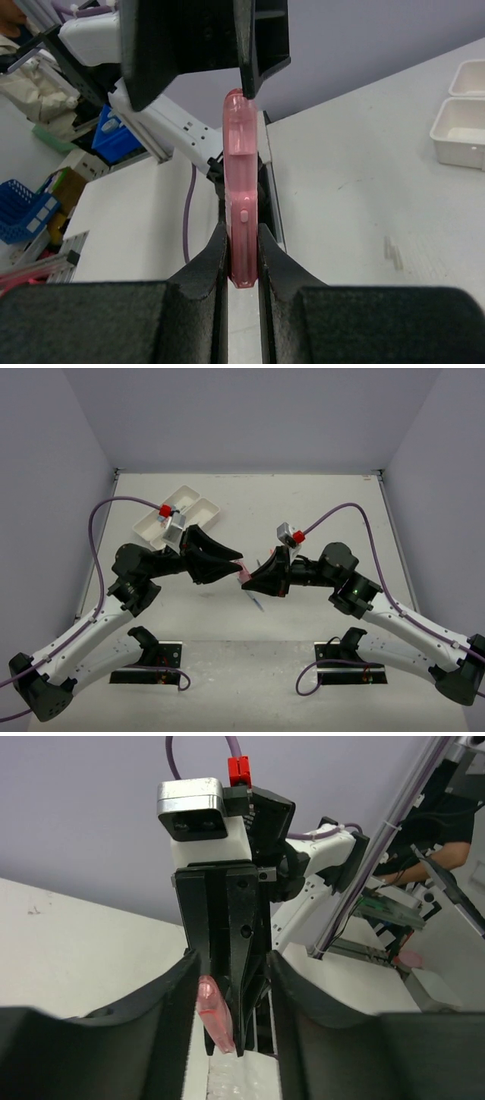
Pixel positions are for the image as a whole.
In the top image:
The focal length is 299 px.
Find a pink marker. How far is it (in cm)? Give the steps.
Location: (241, 182)
Endpoints: (239, 89), (242, 287)
Size in the image = sqrt((242 - 239)^2 + (287 - 89)^2) = 198 px
Physical size ≈ 7.8 cm
Depth = focal length * physical size / size in the image = 299 * 7.8 / 198 = 11.8 cm
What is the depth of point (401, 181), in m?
0.483
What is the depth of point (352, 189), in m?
0.513
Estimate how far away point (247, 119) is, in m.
0.105
